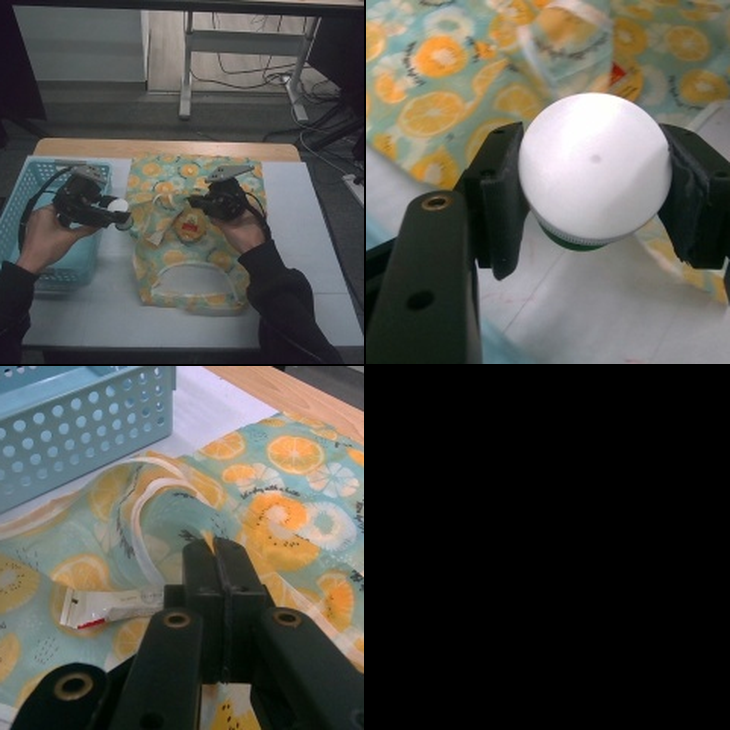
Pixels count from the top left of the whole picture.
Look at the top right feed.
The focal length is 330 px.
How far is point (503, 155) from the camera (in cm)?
7.7
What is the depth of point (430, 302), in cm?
4.8
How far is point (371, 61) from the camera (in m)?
0.281
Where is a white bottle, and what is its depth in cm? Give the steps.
Pixel: (592, 179)
Opposite edges: (526, 201), (662, 133)
Apparent size = sqrt((662 - 526)^2 + (201 - 133)^2) = 152 px
True size: about 3.9 cm
Depth = focal length * true size / apparent size = 330 * 3.9 / 152 = 8.5 cm
